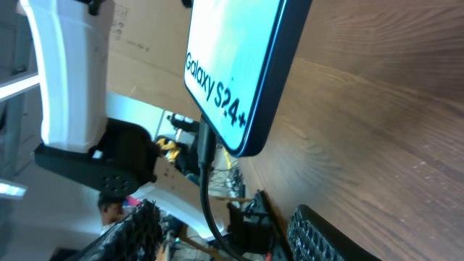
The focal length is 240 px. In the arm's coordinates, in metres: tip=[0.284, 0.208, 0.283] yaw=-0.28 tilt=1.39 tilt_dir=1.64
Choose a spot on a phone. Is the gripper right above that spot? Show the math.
Phone: pixel (245, 32)
Where the gripper would land: right of the image
Gap right in the image ≈ 0.057 m (measured parallel to the ground, though from here the point appears left of the landing spot)
Gap up in the image ≈ 0.029 m
Image right, in the arm's axes = (cos(yaw), sin(yaw)) = (cos(-0.28), sin(-0.28)) = (0.961, -0.276)
Image up, in the arm's axes = (-sin(yaw), cos(yaw)) = (0.276, 0.961)
Move = gap right · image right + gap up · image up = 0.057 · (0.961, -0.276) + 0.029 · (0.276, 0.961) = (0.063, 0.012) m
Goal = tip + move = (0.284, 0.208) + (0.063, 0.012) = (0.347, 0.220) m
Distance to move = √(0.063² + 0.012²) = 0.064 m
Lined up (within 0.02 m)? 0.064 ≥ 0.02, so no
